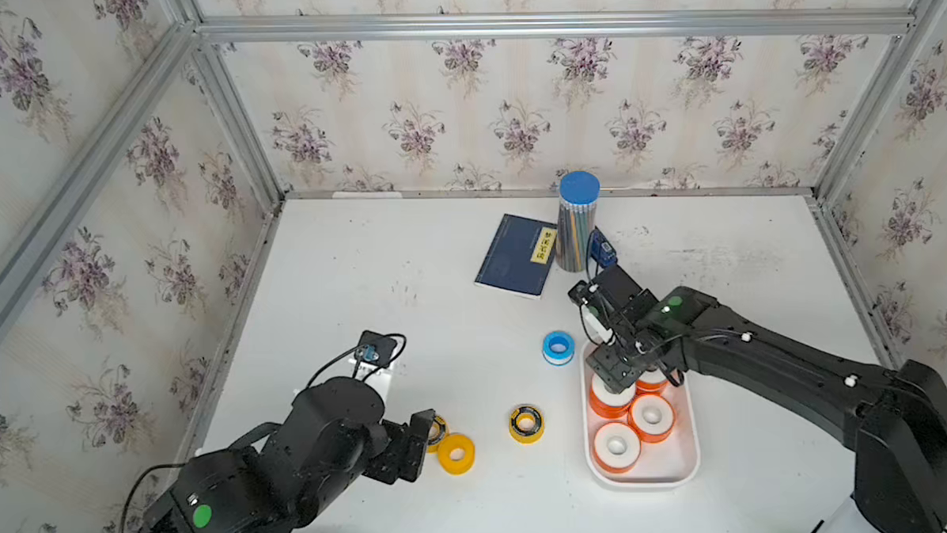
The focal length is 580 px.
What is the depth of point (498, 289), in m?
1.07
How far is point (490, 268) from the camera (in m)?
1.10
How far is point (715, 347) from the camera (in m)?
0.57
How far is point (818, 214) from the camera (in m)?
1.24
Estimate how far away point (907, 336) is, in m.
1.03
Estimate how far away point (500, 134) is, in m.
1.17
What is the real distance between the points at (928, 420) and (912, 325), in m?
0.64
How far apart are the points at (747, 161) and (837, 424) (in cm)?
85.1
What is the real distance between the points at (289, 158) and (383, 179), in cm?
19.3
